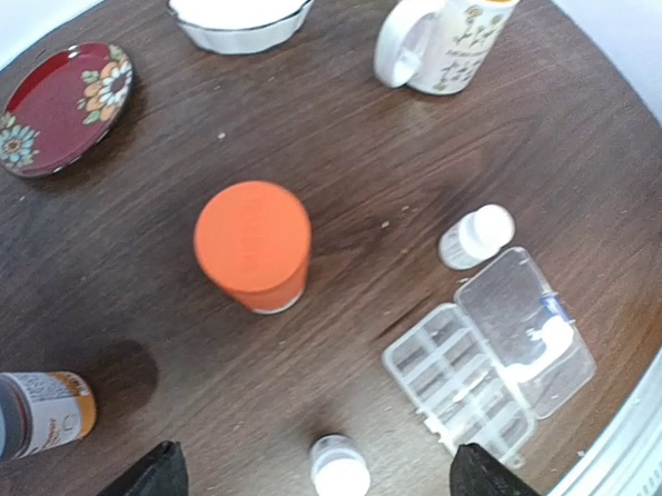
Q: Sliding the small white bottle seen at x=475, y=239 straight sideways in the image until it meets the orange bottle seen at x=253, y=229, which direction would it travel: right or left?
A: left
Q: After trading the spots of the small white bottle seen at x=475, y=239 and the orange bottle seen at x=253, y=229, which way would the small white bottle seen at x=475, y=239 have moved in the picture, right or left?
A: left
